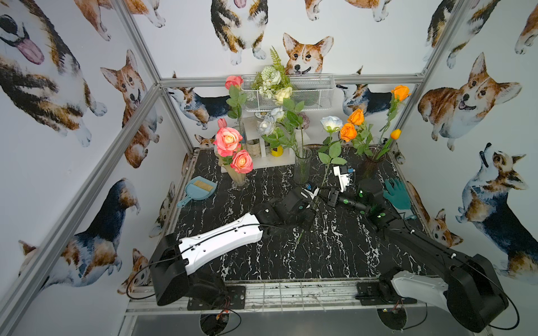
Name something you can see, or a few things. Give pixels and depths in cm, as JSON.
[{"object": "orange tulip", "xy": [396, 133], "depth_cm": 85.7}, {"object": "woven small jar", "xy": [253, 146], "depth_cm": 113.6}, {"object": "teal dustpan with brush", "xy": [198, 188], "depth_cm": 104.6}, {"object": "yellow fluted vase", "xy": [239, 182], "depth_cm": 104.0}, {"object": "teal rubber glove", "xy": [396, 187], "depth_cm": 103.7}, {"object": "purple glass vase", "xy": [371, 162], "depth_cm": 91.8}]
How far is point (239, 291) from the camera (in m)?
0.770
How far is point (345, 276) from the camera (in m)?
0.798
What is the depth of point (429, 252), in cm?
48.6
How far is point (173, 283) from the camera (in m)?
0.394
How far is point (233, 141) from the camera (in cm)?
62.5
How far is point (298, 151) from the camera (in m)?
0.962
